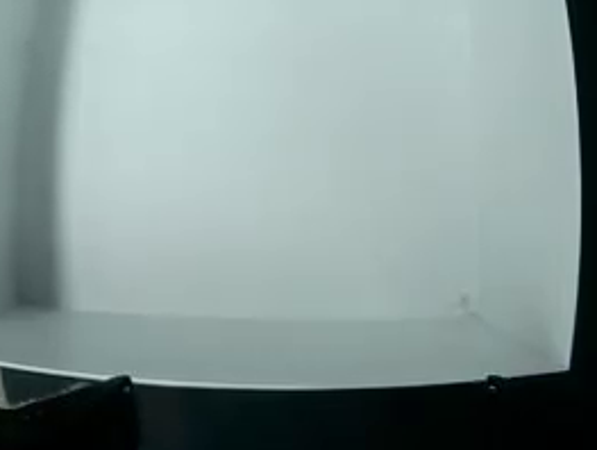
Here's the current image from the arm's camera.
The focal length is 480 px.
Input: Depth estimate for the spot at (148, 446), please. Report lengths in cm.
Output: The camera sees the spot at (148, 446) at a depth of 35.0 cm.
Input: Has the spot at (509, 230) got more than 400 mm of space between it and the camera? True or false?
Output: false
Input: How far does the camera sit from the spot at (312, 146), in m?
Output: The range from the camera to the spot at (312, 146) is 0.341 m.
